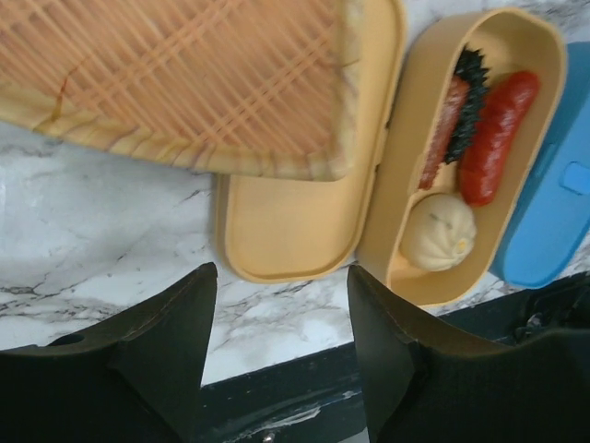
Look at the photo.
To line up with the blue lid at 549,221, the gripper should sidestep right.
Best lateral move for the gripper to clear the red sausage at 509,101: left.
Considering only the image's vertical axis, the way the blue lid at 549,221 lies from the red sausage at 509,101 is down.
